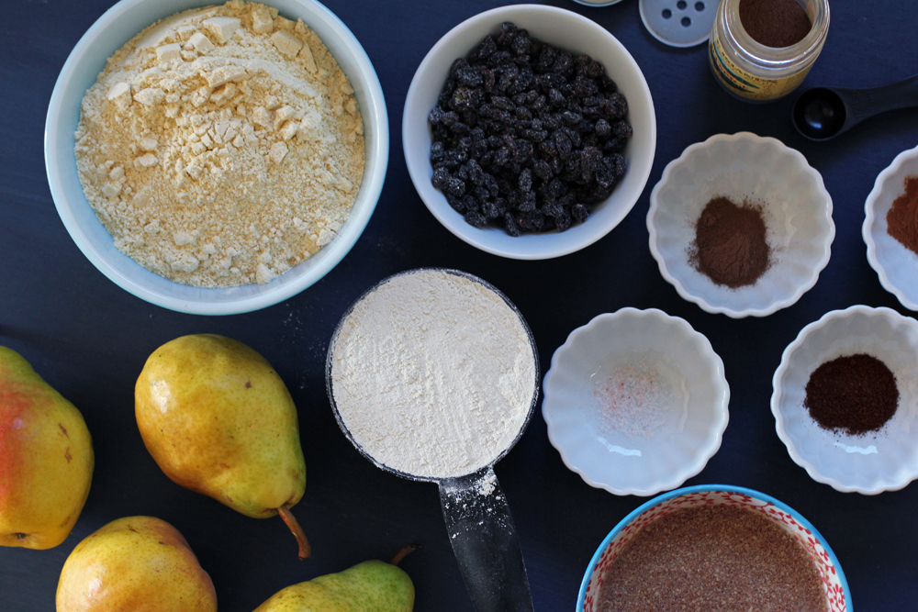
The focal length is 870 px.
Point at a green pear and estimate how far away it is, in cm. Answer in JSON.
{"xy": [224, 426], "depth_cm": 33.9}
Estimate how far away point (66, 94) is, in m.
0.338
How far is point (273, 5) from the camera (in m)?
0.354
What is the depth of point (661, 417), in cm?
39.4
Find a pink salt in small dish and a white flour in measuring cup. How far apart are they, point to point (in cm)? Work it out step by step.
Pink salt in small dish: pixel (635, 402), depth ≈ 39.6 cm
White flour in measuring cup: pixel (432, 374), depth ≈ 36.3 cm
Gap across the image ≈ 9.2 cm
Depth gap = 39.6 - 36.3 = 3.3 cm
Total distance = √(gap across the image² + depth gap²) = √(9.2² + 3.3²) = 9.8 cm
